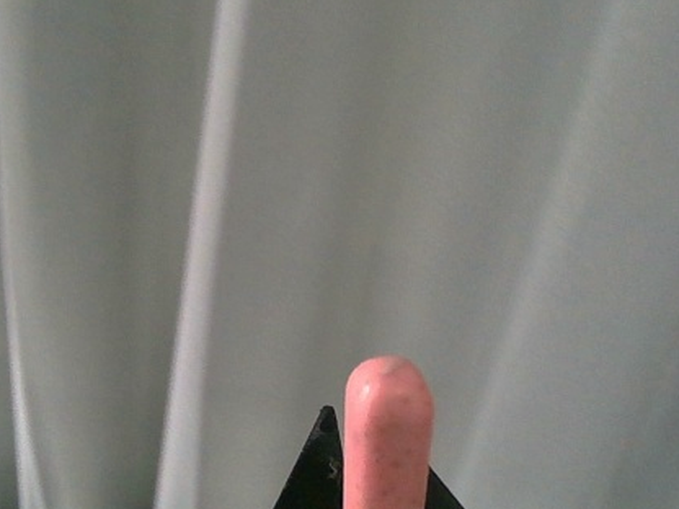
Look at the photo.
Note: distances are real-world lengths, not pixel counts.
Can you estimate how far the spot at column 479, row 234 is from the spot at column 542, row 278?
=> 0.055 m
Estimate the camera's range to the spot at column 17, row 397.
=> 0.450 m
Who's farther from the camera here, the spot at column 505, row 44 or the spot at column 124, row 219?
=> the spot at column 124, row 219
how much deeper in the frame is the spot at column 165, row 194 than the spot at column 542, row 278
=> 0.081 m
What's the z-distance of the spot at column 479, row 234 from the camera?
=> 0.376 m
I'm checking: the spot at column 286, row 286 further than 0.9 m from the camera? (yes/no)
=> no
